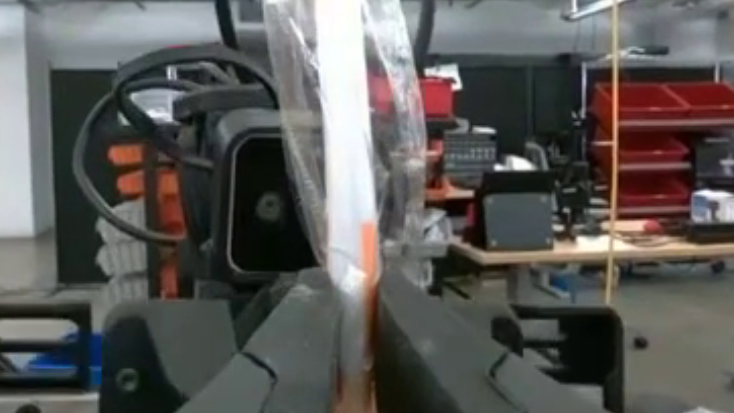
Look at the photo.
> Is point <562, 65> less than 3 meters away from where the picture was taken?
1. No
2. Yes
1. No
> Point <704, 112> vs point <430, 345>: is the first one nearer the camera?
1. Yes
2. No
2. No
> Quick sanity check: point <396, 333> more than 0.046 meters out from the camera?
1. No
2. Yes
2. Yes
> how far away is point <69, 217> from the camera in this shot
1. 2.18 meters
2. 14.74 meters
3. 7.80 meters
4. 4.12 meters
4. 4.12 meters
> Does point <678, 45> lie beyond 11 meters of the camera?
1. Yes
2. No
2. No
